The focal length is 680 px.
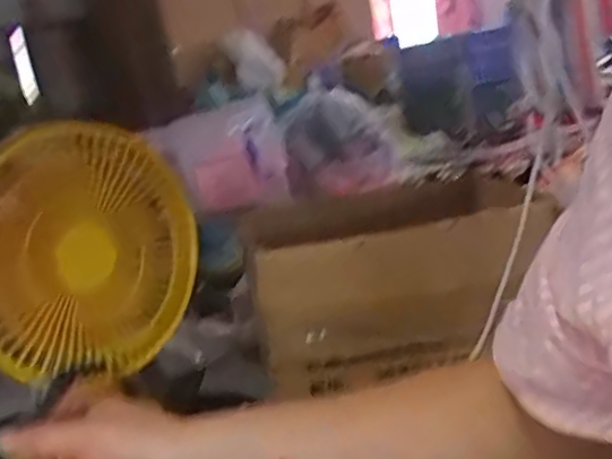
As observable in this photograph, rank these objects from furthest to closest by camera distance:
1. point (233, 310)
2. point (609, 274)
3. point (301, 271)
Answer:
point (233, 310), point (301, 271), point (609, 274)

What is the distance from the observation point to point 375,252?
620mm

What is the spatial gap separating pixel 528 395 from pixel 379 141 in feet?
5.997

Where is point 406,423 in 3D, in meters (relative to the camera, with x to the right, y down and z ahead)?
(0.058, 0.113, 0.402)

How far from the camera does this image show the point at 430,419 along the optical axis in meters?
0.401

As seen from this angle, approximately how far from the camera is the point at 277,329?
2.044 feet

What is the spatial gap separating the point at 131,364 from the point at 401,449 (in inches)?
11.41

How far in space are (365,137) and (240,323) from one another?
4.210ft

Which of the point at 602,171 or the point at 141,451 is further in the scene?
the point at 141,451

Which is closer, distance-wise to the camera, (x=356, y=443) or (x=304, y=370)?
(x=356, y=443)

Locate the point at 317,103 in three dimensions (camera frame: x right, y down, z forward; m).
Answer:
(0.035, -0.394, 2.142)

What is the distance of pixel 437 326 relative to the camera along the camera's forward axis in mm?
647

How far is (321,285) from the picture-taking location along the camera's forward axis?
620 mm

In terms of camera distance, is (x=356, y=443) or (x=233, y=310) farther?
(x=233, y=310)

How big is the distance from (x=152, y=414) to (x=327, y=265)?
0.764 feet

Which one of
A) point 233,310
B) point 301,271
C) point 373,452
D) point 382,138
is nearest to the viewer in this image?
point 373,452

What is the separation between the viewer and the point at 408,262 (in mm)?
628

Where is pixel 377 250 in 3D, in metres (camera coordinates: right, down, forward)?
(0.064, 0.019, 0.620)

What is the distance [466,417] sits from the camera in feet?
1.313

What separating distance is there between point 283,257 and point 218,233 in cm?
95.4

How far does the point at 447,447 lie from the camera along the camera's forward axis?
399 mm

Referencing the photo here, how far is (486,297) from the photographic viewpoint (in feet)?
2.110

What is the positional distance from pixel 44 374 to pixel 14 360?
2.7 centimetres
